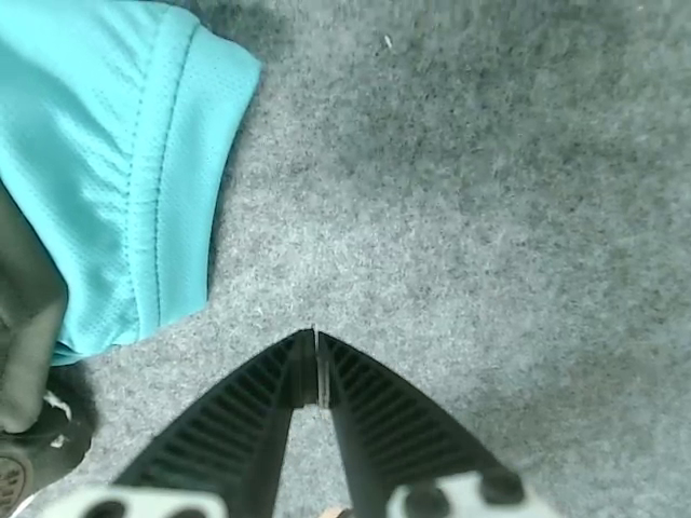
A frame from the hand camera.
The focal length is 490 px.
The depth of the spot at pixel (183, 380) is 0.19 metres.
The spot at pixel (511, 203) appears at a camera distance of 0.17 metres.
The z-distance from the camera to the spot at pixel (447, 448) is 0.09 metres.
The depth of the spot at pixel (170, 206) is 0.14 metres.
